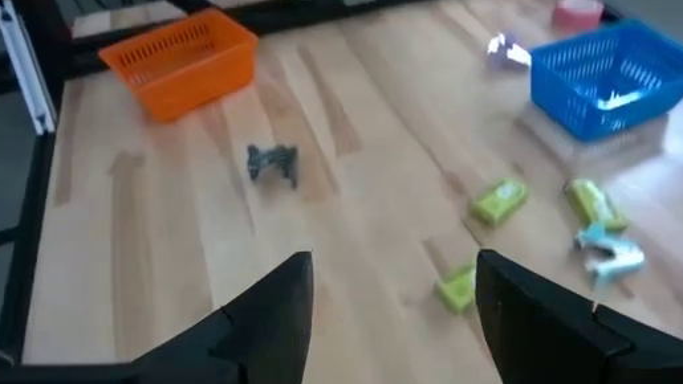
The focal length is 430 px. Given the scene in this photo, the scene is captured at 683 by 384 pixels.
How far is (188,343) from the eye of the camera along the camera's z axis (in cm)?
6.4

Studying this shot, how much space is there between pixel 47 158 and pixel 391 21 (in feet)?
1.530

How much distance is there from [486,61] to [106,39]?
20.24 inches

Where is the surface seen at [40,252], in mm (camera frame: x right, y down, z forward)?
(-267, 54, 395)

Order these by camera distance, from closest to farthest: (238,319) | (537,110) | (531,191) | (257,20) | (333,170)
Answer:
1. (238,319)
2. (531,191)
3. (333,170)
4. (537,110)
5. (257,20)

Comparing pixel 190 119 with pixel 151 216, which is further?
pixel 190 119

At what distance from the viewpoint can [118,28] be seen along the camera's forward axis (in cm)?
66.8

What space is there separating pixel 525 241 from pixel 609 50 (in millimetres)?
292

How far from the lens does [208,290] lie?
0.355 meters

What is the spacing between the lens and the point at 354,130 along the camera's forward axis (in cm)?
47.5

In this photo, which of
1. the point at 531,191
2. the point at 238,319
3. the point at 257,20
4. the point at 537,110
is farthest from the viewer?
the point at 257,20

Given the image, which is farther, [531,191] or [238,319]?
[531,191]

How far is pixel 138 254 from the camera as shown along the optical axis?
0.386m

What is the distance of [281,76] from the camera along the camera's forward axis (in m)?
0.556

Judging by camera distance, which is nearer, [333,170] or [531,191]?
[531,191]

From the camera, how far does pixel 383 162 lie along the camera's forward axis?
17.31 inches

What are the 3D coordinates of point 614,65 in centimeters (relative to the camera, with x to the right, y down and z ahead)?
(32.9, -15.3, 50.4)

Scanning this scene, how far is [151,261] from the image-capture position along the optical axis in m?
0.379

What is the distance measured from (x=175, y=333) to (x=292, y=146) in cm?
21.7

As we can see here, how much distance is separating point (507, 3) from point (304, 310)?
2.249 feet

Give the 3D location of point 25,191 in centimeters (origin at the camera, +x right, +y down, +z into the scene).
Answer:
(-31.6, 0.0, 44.9)

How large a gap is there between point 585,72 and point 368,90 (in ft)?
0.847

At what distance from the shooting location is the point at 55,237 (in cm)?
40.6
